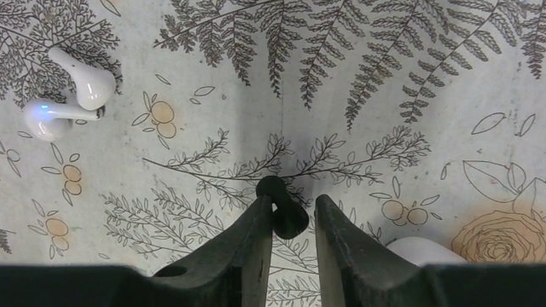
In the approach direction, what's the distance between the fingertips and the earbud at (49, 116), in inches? ~1 in
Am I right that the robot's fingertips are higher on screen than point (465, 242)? yes
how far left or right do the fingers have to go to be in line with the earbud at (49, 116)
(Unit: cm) left 10 cm
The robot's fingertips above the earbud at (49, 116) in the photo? no
